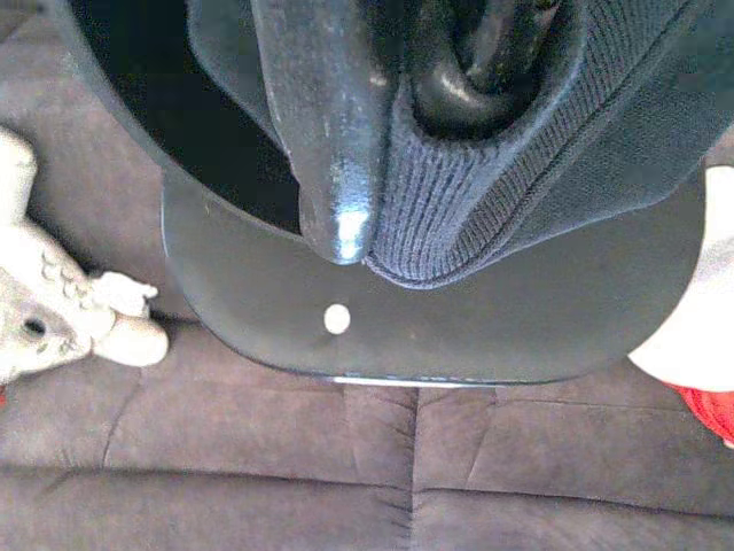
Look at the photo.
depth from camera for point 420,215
Approx. 7.0cm.
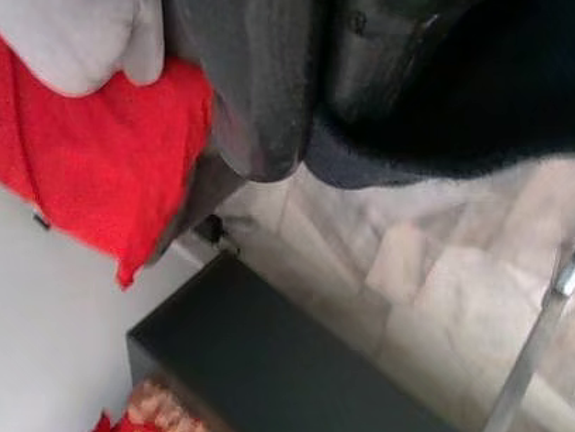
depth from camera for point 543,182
Approx. 97.0cm.
